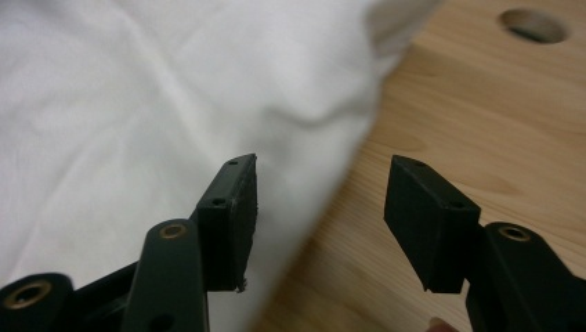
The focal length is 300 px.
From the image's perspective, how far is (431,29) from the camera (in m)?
0.233

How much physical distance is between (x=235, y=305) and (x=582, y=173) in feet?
0.614

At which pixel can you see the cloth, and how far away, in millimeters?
[138, 83], 198 millimeters

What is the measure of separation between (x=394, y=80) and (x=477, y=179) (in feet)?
0.269

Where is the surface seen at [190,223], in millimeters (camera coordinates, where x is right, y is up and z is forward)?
(-24, -14, 71)

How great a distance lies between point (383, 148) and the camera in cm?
16.9

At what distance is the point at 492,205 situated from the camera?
0.148 meters

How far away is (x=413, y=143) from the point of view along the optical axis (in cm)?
17.0

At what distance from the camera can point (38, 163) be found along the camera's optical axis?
0.539ft

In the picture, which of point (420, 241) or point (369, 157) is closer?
point (420, 241)

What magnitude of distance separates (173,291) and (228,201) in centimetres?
2.6

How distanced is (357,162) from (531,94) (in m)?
0.129

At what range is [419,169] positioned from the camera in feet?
0.279

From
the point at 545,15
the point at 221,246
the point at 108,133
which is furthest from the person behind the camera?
the point at 545,15

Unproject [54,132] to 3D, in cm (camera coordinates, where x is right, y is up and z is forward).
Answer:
(-14.1, 2.0, 17.7)

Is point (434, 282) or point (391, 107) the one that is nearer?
point (434, 282)

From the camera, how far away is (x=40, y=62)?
0.700 feet

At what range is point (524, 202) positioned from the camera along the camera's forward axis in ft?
0.488
